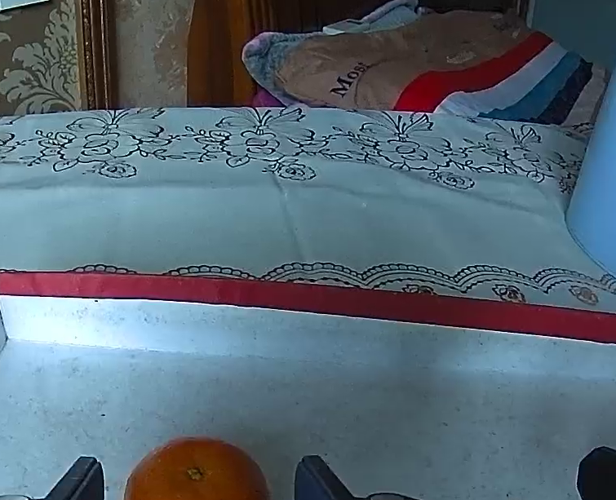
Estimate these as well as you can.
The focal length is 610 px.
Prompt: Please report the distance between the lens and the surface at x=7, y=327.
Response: 23cm

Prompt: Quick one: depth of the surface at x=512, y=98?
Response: 127cm

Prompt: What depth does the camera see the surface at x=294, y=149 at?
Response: 46cm

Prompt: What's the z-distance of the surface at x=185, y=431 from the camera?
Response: 21cm

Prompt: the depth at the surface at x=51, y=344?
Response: 24cm

